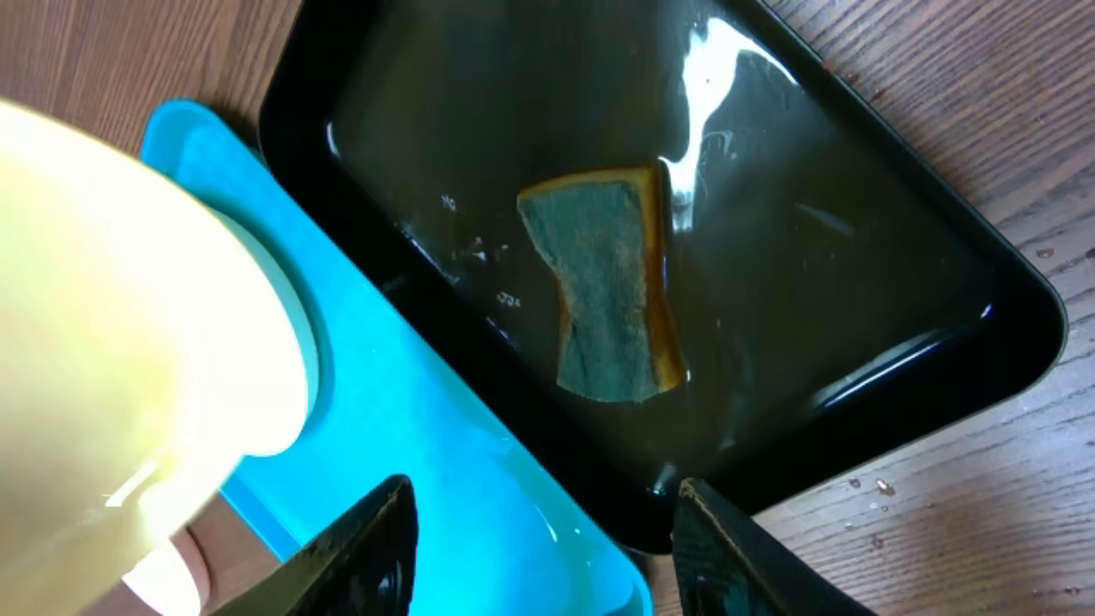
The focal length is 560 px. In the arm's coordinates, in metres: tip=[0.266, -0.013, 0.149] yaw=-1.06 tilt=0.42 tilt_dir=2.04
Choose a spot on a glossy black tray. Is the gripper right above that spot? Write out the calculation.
Glossy black tray: at (967, 370)
Where the gripper would land: (700, 253)
Gap right in the image ≈ 0.093 m
Gap up in the image ≈ -0.024 m
Image right, in the arm's axes = (cos(yaw), sin(yaw)) = (cos(-1.06), sin(-1.06)) = (0.489, -0.872)
Image up, in the arm's axes = (-sin(yaw), cos(yaw)) = (0.872, 0.489)
Move = gap right · image right + gap up · image up = 0.093 · (0.489, -0.872) + (-0.024) · (0.872, 0.489) = (0.025, -0.093) m
Goal = tip + move = (0.266, -0.013) + (0.025, -0.093) = (0.291, -0.106) m
Length of the move = √(0.025² + (-0.093)²) = 0.096 m
Lined up (within 0.02 m)? 0.096 ≥ 0.02, so no
